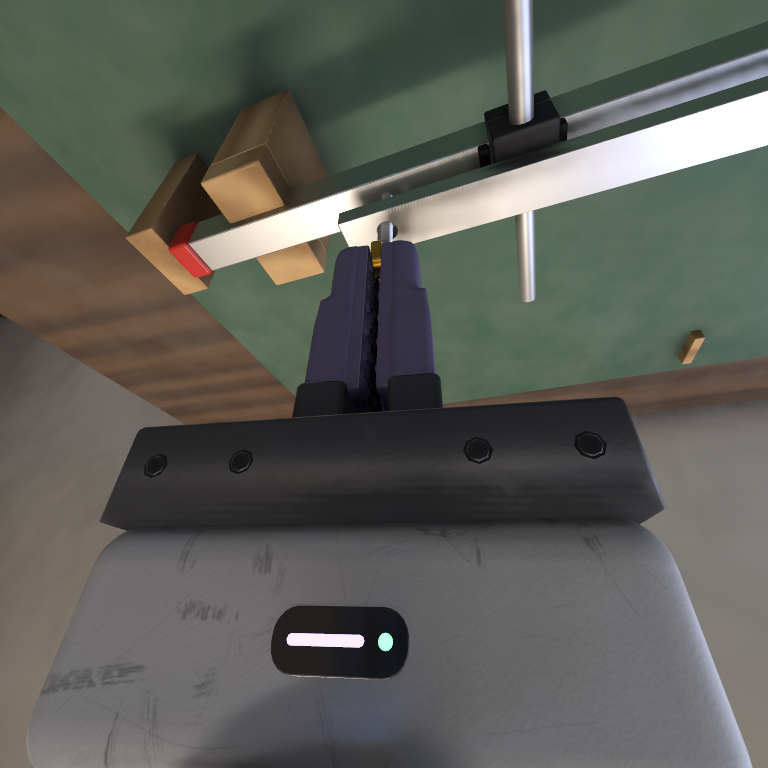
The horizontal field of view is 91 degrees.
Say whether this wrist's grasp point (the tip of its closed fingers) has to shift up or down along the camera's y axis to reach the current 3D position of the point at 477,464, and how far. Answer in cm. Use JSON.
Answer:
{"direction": "down", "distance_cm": 4.5}

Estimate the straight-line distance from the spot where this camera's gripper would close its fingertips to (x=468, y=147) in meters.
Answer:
0.069

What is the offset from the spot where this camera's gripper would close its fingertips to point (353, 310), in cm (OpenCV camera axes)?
(-0.8, 1.3, -3.0)

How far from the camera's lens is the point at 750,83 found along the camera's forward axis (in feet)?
0.366

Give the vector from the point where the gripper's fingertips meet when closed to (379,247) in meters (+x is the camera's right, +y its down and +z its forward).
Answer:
(-0.002, -0.009, -0.015)

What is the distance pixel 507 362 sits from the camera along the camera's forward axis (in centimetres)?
38.3

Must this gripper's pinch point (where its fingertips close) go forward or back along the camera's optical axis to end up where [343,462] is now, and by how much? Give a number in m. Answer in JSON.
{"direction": "back", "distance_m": 0.062}

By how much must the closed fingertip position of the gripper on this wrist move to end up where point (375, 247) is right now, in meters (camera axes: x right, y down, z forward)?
(-0.003, -0.009, -0.014)

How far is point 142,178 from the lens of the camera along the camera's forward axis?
23.4cm

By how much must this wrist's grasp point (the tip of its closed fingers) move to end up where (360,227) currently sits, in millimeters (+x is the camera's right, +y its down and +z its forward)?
(-10, -30, 20)

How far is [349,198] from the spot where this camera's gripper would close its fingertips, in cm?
6.0

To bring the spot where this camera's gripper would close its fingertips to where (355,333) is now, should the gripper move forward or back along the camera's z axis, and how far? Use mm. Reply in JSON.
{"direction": "back", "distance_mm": 35}

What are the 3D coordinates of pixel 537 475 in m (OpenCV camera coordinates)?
(0.024, 0.015, 0.059)

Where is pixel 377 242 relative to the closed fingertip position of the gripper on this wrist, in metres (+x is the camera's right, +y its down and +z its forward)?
(-0.002, -0.011, -0.014)

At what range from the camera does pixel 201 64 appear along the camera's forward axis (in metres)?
0.186

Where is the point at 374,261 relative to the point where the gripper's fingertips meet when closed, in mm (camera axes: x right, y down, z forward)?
(-3, -5, -15)

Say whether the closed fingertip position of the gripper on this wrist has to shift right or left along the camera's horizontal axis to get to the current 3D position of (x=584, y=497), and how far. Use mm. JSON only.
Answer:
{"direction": "right", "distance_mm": 30}
